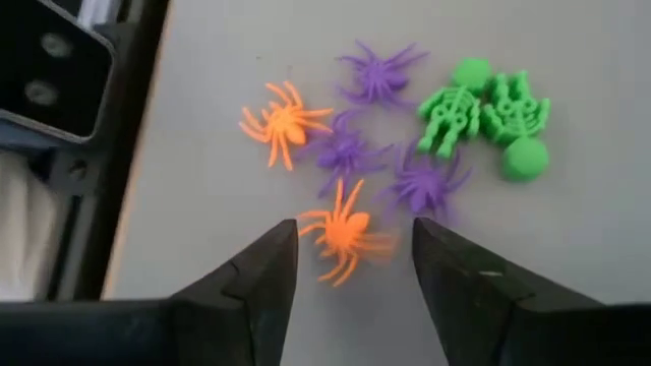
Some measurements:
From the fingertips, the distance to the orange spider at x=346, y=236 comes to 0.008 metres.
